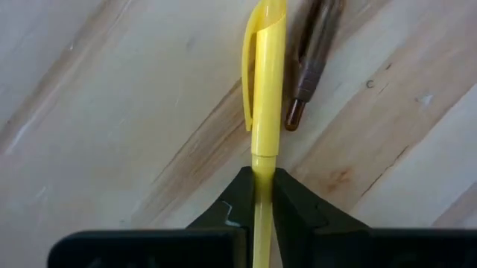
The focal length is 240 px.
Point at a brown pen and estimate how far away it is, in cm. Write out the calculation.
Position in the image: (311, 70)
Edge pixels: (295, 58), (323, 67)
Span in pixels = √((323 − 295)² + (67 − 58)²) = 29 px
True span ≈ 1.2 cm
Distance = focal length × true span ÷ span in pixels = 240 × 1.2 ÷ 29 = 9.9 cm
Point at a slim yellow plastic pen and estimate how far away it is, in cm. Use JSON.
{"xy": [267, 21], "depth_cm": 8.6}
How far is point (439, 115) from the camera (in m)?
0.118
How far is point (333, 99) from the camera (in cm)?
10.8
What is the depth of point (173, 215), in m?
0.113
